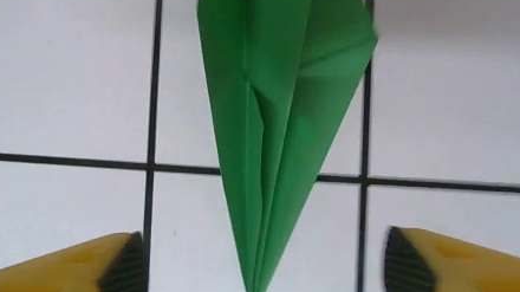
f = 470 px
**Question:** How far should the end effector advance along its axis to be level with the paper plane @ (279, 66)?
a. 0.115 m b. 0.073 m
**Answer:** a.

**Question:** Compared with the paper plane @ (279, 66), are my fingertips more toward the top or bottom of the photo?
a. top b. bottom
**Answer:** b.

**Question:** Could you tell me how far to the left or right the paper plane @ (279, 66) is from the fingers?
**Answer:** 0.008 m to the right

